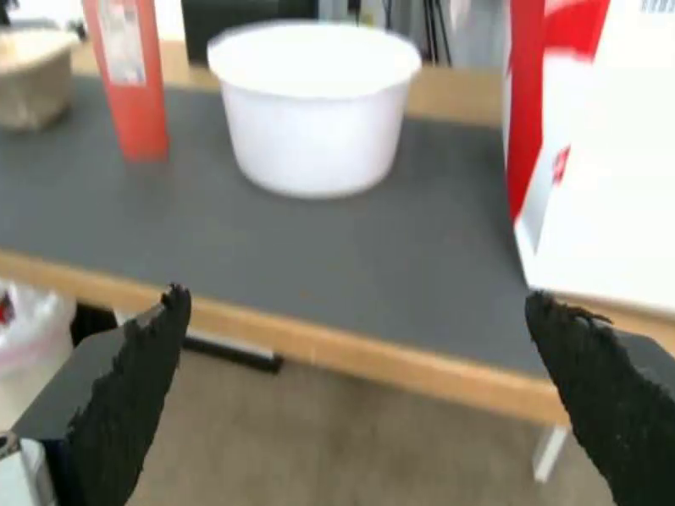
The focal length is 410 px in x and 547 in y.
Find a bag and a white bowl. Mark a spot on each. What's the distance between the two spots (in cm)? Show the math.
Bag: at (632, 162), depth ≈ 28.2 cm
White bowl: at (316, 106), depth ≈ 37.0 cm
Difference in the image plane ≈ 22.9 cm
Depth difference = 37.0 - 28.2 = 8.8 cm
Distance = √(difference in the image plane² + depth difference²) = √(22.9² + 8.8²) = 24.5 cm
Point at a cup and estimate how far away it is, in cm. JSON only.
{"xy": [127, 80], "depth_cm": 44.6}
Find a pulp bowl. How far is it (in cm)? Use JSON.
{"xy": [11, 74], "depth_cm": 48.0}
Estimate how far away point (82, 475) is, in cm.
7.2
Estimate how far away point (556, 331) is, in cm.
10.9
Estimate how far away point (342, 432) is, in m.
1.22
